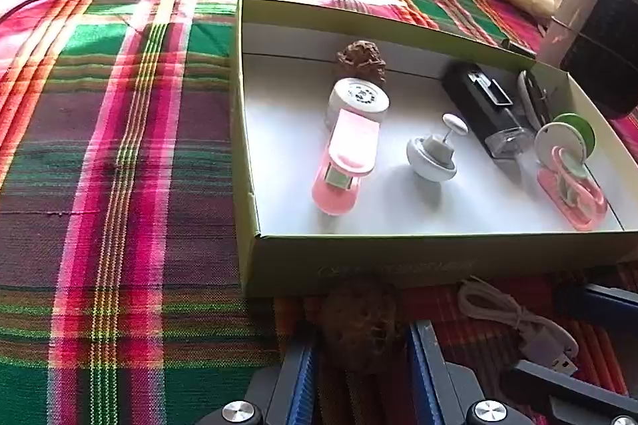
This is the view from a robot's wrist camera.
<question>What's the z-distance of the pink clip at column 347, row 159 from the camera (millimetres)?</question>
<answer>143 millimetres</answer>
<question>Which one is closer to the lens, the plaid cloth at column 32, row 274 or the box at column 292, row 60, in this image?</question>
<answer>the plaid cloth</answer>
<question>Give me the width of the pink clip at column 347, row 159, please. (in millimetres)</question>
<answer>17 millimetres</answer>
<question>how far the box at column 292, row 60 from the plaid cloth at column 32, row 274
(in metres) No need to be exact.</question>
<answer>0.17 metres</answer>
